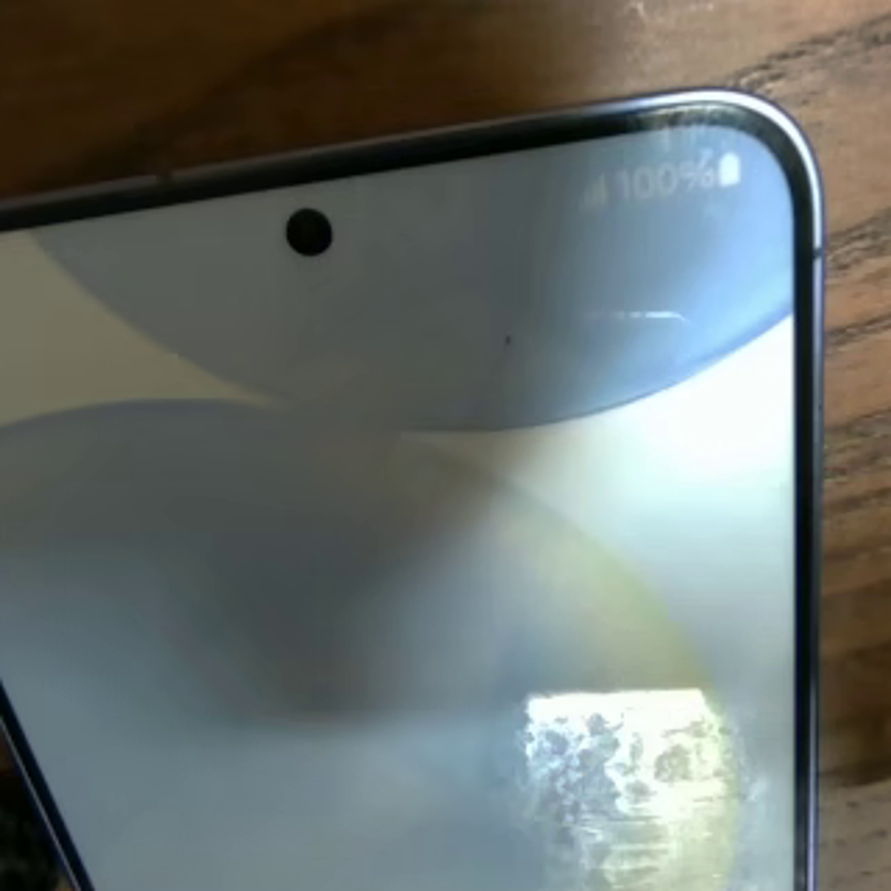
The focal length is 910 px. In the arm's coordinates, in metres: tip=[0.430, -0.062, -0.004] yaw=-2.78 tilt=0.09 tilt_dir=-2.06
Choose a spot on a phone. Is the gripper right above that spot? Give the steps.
Phone: at (338, 419)
Spot straight below the gripper: (482, 820)
Offset right in the image ≈ -0.013 m
Offset up in the image ≈ 0.045 m
Image right, in the arm's axes = (cos(yaw), sin(yaw)) = (cos(-2.78), sin(-2.78)) = (-0.935, -0.354)
Image up, in the arm's axes = (-sin(yaw), cos(yaw)) = (0.354, -0.935)
Move = offset right · image right + offset up · image up = -0.013 · (-0.935, -0.354) + 0.045 · (0.354, -0.935) = (0.028, -0.037) m
Goal = tip + move = (0.430, -0.062) + (0.028, -0.037) = (0.458, -0.099) m
Distance to move = √(0.028² + (-0.037)²) = 0.046 m
Lined up (within 0.02 m)? 0.046 ≥ 0.02, so no
